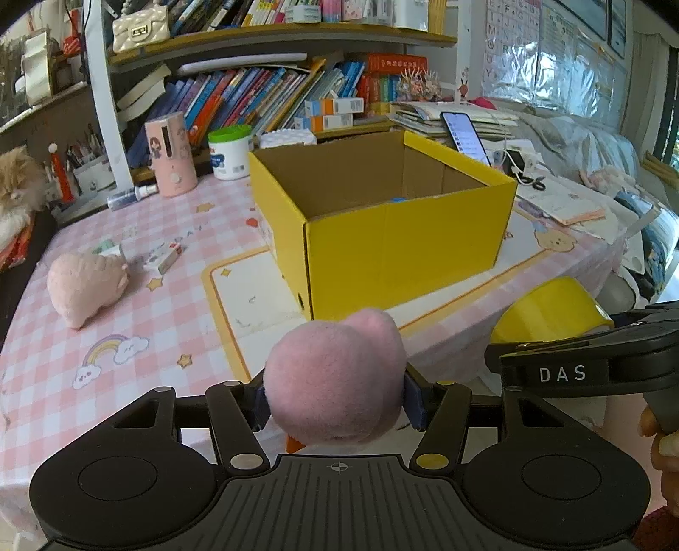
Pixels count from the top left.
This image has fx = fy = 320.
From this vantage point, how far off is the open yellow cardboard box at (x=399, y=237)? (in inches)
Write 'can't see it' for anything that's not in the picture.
10.1 inches
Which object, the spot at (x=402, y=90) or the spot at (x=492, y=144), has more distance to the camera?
the spot at (x=402, y=90)
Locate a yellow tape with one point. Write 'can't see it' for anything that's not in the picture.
(x=547, y=310)
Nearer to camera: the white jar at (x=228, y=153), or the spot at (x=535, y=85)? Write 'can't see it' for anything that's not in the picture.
the white jar at (x=228, y=153)
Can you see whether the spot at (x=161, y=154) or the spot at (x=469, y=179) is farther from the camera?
the spot at (x=161, y=154)
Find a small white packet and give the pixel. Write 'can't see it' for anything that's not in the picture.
(x=164, y=259)
